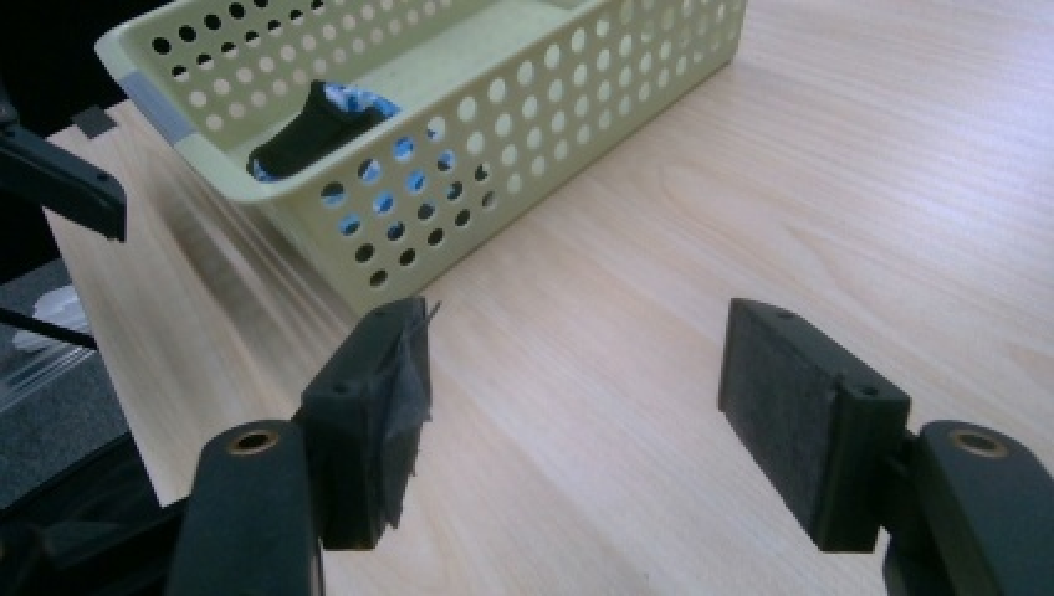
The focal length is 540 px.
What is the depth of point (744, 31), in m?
0.334
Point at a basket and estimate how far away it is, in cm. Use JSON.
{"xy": [523, 137], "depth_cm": 23.0}
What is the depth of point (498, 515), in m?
0.177
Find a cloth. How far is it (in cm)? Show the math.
Position in the image: (316, 122)
Opposite edges: (249, 160), (366, 90)
Span in pixels = sqrt((366 - 249)^2 + (160 - 90)^2) = 136 px
Real span: about 7.0 cm
Distance = focal length * real span / span in pixels = 540 * 7.0 / 136 = 27.8 cm
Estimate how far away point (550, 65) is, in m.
0.220
